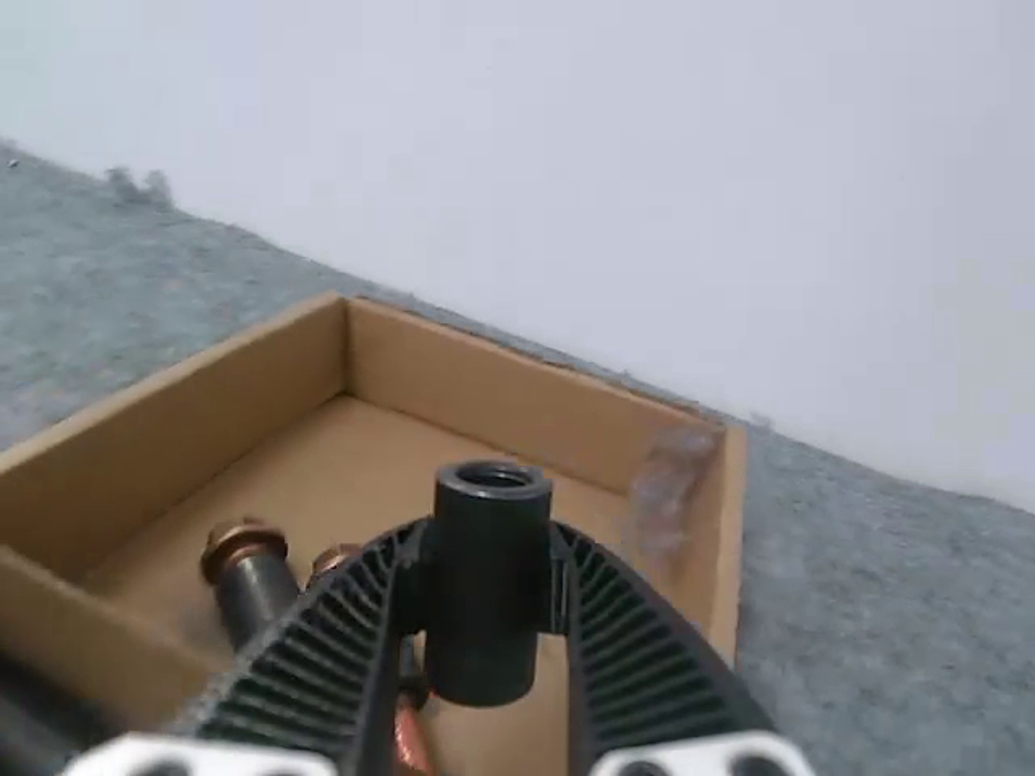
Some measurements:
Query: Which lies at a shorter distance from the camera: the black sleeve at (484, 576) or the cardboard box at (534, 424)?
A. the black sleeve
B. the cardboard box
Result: A. the black sleeve
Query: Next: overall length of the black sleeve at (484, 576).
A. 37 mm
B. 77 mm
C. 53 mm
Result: A. 37 mm
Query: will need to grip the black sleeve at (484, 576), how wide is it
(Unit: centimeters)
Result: 1.9 cm
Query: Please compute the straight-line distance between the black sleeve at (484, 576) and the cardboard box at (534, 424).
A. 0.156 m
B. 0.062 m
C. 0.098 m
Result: A. 0.156 m
